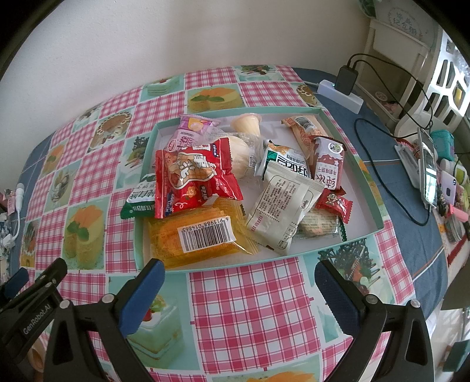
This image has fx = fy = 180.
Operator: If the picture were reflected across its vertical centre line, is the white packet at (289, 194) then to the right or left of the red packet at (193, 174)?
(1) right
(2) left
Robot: 2
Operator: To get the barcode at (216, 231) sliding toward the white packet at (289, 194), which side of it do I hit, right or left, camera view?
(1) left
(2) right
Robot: 1
